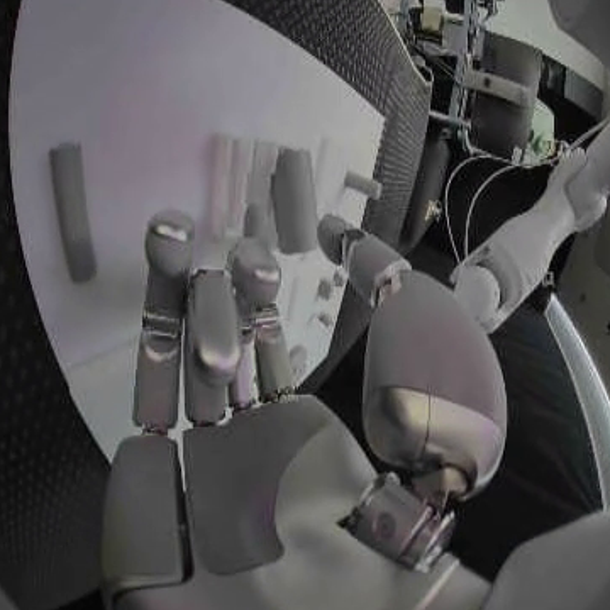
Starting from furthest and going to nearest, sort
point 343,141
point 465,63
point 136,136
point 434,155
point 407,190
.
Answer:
point 434,155, point 465,63, point 407,190, point 343,141, point 136,136

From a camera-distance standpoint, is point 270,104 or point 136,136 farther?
point 270,104

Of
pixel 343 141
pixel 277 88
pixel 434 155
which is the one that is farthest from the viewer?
pixel 434 155

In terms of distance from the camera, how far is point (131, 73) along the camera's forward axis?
6.3 cm

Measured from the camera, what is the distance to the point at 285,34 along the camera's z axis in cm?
11.6

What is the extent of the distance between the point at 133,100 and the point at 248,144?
0.078 meters

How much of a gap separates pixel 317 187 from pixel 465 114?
1.215 metres

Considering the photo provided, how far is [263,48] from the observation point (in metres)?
0.106

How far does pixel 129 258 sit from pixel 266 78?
12.7 cm

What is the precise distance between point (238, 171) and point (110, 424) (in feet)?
0.575

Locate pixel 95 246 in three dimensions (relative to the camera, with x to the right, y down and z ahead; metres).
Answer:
(-0.108, -0.020, 0.085)

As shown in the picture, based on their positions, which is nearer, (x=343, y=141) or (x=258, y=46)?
(x=258, y=46)

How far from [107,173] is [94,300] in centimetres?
5.7

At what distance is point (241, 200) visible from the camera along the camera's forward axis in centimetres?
14.9

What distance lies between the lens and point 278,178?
0.475 feet

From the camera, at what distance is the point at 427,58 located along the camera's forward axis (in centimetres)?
73.0

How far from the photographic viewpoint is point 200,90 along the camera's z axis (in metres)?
0.093

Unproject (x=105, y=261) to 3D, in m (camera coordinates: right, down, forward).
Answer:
(-0.107, -0.015, 0.093)

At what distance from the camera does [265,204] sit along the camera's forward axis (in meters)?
0.166

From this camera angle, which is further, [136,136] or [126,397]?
[126,397]

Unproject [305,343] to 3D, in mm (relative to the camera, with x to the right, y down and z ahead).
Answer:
(2, 48, 354)

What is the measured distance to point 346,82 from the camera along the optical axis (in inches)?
7.47

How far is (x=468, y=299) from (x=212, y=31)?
16.85 inches
